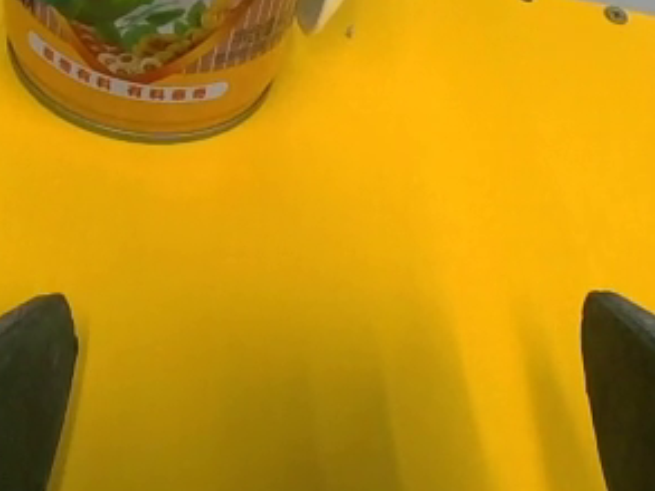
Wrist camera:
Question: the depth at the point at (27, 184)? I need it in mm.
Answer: 180 millimetres

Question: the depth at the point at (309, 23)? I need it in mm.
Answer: 211 millimetres

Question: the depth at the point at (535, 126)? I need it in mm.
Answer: 233 millimetres

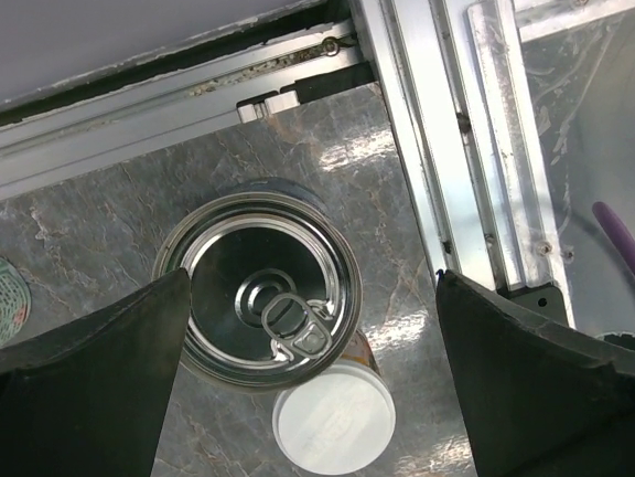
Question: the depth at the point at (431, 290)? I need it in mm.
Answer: 294 millimetres

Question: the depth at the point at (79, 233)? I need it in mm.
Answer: 276 millimetres

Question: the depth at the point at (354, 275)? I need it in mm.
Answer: 185 millimetres

